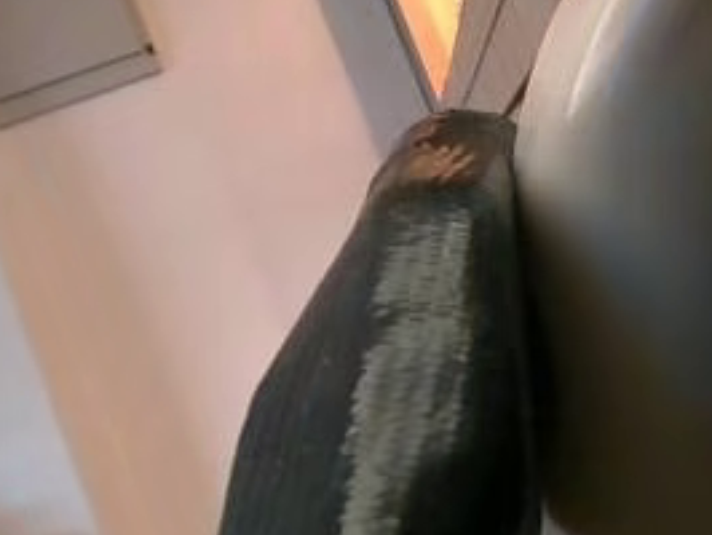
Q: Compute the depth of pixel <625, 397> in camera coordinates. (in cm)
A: 7.5 centimetres from the camera.
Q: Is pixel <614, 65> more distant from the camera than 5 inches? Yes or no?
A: no
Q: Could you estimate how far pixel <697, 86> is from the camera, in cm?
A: Estimated at 6.9 centimetres.
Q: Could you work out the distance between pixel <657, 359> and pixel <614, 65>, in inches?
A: roughly 0.8 inches
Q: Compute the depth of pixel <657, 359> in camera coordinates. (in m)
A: Close to 0.073 metres.
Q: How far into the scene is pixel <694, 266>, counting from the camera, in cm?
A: Roughly 7.1 centimetres from the viewpoint.
